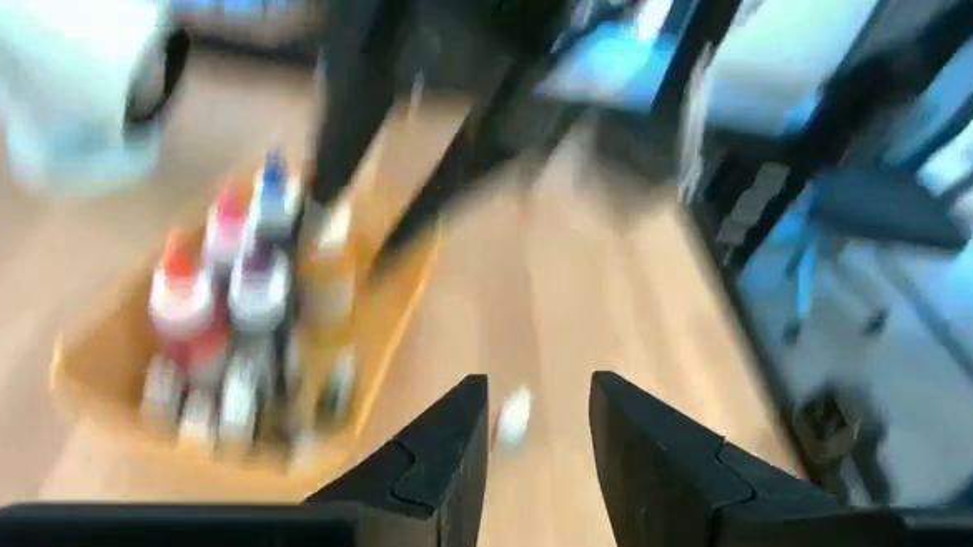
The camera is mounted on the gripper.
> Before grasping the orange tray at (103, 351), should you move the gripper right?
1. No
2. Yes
1.
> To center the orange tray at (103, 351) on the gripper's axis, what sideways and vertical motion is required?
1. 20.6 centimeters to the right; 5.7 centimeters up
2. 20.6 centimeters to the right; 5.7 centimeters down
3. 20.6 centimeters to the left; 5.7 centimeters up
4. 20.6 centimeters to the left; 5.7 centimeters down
4.
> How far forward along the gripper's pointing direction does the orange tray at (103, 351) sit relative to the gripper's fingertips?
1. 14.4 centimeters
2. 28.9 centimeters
1.
